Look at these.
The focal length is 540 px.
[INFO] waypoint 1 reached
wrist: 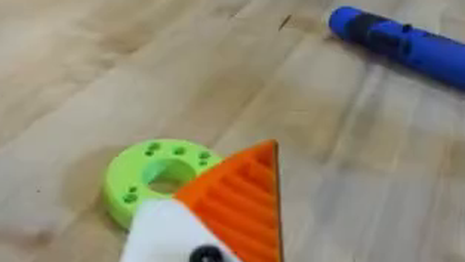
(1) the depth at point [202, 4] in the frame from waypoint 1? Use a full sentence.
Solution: The range from the camera to point [202, 4] in the frame from waypoint 1 is 67.4cm.
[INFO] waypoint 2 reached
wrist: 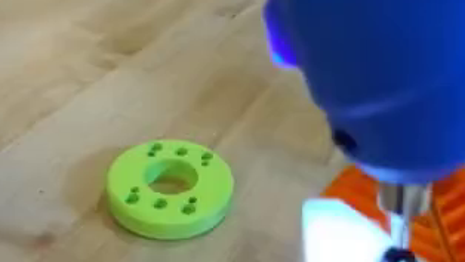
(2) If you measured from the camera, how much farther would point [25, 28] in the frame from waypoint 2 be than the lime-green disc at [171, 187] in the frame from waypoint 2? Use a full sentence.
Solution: How much farther point [25, 28] in the frame from waypoint 2 is than the lime-green disc at [171, 187] in the frame from waypoint 2 from the camera: 17.2cm.
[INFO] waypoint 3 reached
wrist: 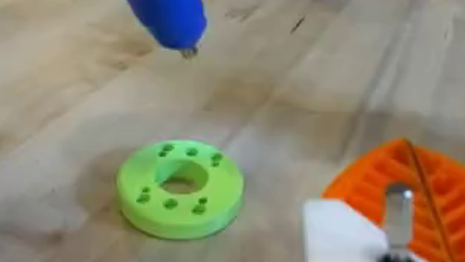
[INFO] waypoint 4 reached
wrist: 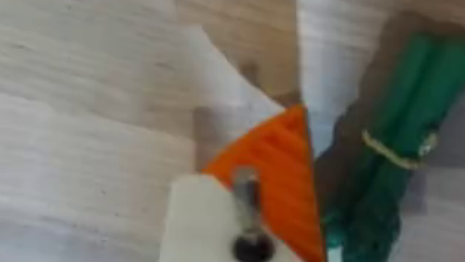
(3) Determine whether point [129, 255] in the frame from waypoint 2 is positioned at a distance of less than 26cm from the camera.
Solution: no
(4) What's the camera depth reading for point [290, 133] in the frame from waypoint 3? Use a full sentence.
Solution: Point [290, 133] in the frame from waypoint 3 is at a depth of 48.0cm.
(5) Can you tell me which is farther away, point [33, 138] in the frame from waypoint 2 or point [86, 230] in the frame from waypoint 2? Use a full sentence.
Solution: Checking point [33, 138] in the frame from waypoint 2 against point [86, 230] in the frame from waypoint 2, the farther from the camera turns out to be point [33, 138] in the frame from waypoint 2.
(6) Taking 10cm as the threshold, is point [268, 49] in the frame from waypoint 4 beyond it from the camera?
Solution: yes
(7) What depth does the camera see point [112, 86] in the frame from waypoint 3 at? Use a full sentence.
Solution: The depth of point [112, 86] in the frame from waypoint 3 is 51.3cm.
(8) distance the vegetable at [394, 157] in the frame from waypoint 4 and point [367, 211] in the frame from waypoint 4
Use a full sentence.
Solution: distance from the vegetable at [394, 157] in the frame from waypoint 4 to point [367, 211] in the frame from waypoint 4 is roughly 2.5cm
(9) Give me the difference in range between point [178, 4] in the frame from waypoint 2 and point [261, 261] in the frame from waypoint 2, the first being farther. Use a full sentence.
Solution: Behind point [261, 261] in the frame from waypoint 2, at a greater camera distance, sits point [178, 4] in the frame from waypoint 2, by 30.9cm.
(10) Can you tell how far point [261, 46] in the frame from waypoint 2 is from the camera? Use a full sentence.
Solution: From where the picture was taken, point [261, 46] in the frame from waypoint 2 is about 60.6cm away.
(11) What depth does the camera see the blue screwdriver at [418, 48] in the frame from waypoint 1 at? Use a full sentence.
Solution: The range from the camera to the blue screwdriver at [418, 48] in the frame from waypoint 1 is 57.6cm.
